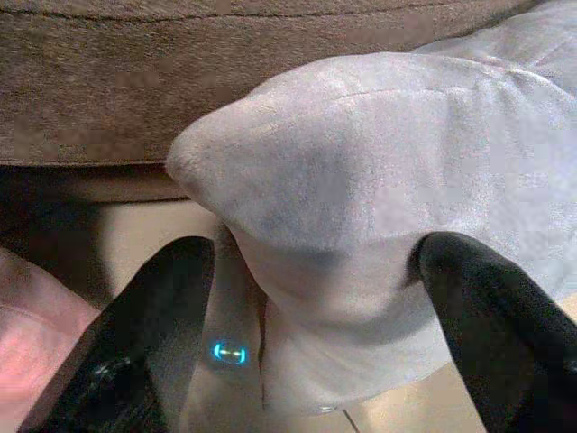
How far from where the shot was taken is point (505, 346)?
0.220 ft

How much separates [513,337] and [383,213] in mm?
40

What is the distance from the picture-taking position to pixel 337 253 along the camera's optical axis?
0.10 metres

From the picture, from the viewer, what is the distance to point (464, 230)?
109 mm

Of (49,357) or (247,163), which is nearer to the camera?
(247,163)

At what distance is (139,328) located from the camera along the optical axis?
2.53 inches

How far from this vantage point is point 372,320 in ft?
0.41

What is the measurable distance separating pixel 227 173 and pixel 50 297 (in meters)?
0.26

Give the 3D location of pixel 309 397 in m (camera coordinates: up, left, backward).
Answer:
(-0.158, -0.016, -0.327)

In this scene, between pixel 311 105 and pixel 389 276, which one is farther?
pixel 389 276

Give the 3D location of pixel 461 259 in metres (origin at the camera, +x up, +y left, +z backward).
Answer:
(-0.010, -0.039, -0.085)

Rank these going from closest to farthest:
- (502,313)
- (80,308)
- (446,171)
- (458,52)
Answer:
(502,313) → (446,171) → (458,52) → (80,308)

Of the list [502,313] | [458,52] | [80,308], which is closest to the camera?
[502,313]

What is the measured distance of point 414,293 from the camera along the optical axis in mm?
116

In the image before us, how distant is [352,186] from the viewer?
90mm

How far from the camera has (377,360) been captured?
170 mm

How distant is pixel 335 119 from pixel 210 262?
4.7cm

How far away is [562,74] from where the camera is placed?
117mm

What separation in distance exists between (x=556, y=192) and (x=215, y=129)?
4.20 inches

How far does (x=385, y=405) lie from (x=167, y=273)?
0.45 m

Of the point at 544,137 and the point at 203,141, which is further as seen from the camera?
the point at 544,137

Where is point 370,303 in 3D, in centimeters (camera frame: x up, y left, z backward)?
(-2.7, -2.5, -11.7)
